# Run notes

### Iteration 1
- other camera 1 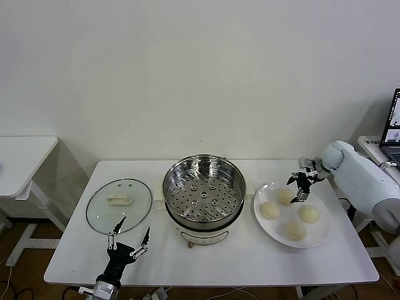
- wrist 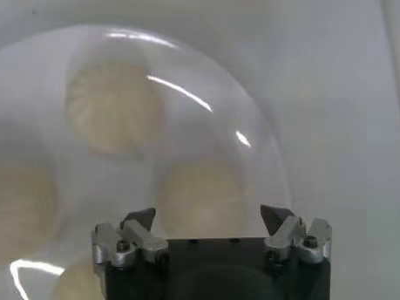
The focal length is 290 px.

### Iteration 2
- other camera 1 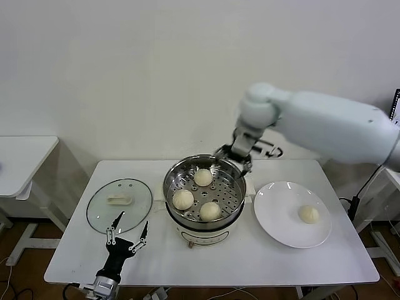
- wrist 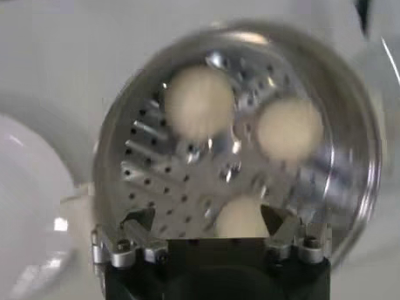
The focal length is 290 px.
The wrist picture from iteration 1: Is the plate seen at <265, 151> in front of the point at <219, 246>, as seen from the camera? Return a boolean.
False
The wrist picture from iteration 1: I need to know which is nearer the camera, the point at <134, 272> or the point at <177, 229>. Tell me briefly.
Looks like the point at <134, 272>.
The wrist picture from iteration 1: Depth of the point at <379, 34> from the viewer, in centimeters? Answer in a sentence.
I'd estimate 34.0 centimeters.
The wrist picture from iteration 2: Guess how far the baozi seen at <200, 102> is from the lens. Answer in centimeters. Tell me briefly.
Looks like 28.8 centimeters.
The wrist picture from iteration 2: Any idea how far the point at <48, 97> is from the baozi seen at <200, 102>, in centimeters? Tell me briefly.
~26.7 centimeters
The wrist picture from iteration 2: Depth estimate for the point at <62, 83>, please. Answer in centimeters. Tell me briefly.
About 42.7 centimeters.
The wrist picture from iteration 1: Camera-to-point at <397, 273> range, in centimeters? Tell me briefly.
Depth: 29.7 centimeters.
